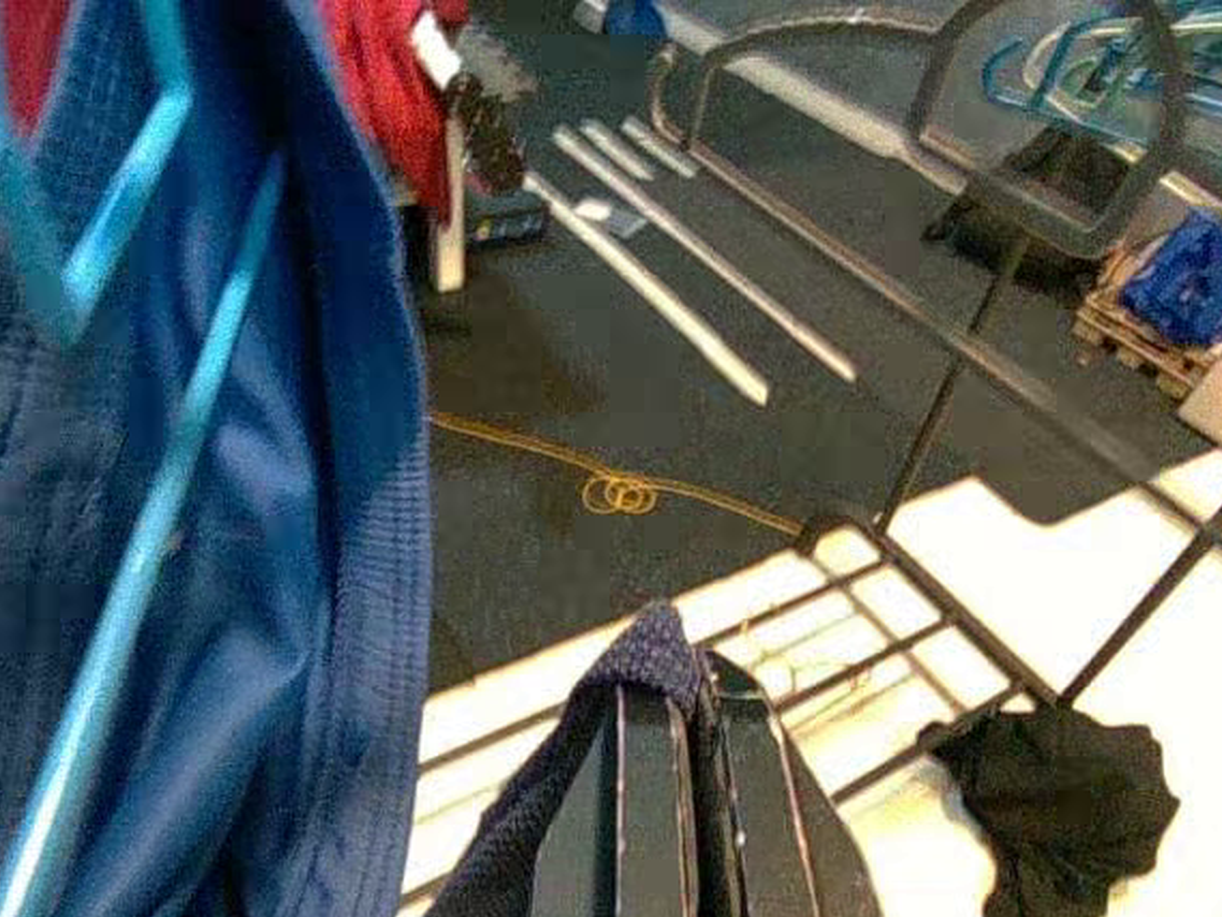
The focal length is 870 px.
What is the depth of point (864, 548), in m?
1.22
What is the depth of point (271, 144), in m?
0.14
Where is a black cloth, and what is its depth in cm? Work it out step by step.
Position in the image: (1059, 806)
Endpoints: (991, 890), (1170, 828)
Apparent span = √((1170 − 991)² + (890 − 828)²) = 189 px
Physical span ≈ 19.1 cm
Distance = focal length × physical span ÷ apparent span = 870 × 19.1 ÷ 189 = 87.9 cm
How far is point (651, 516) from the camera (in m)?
1.19
